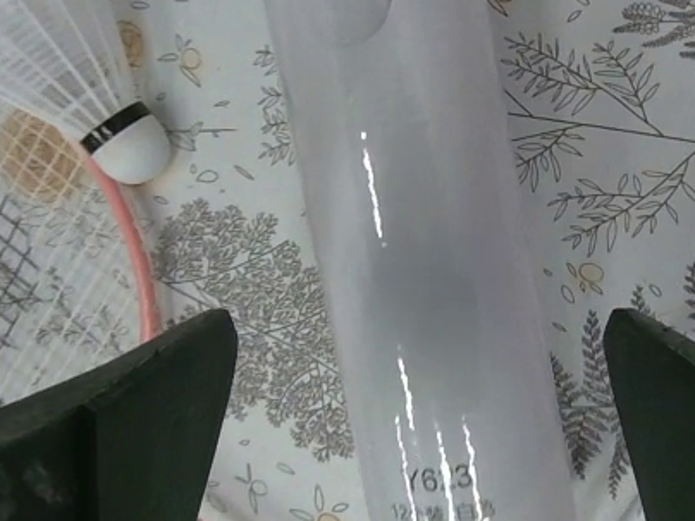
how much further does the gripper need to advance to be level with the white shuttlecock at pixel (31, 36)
0.104 metres.

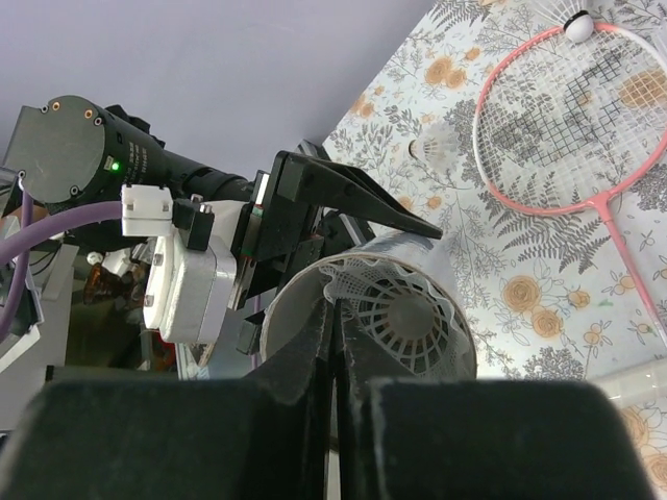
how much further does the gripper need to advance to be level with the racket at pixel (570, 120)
0.320 metres.

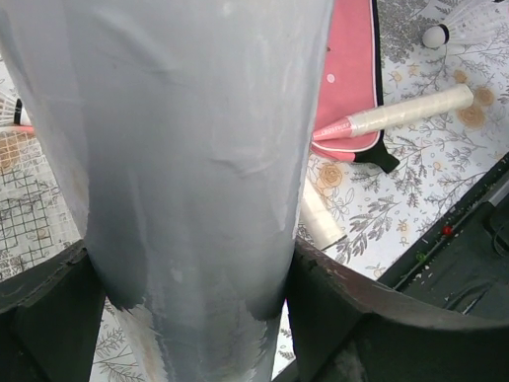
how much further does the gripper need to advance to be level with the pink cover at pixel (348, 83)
0.312 metres.

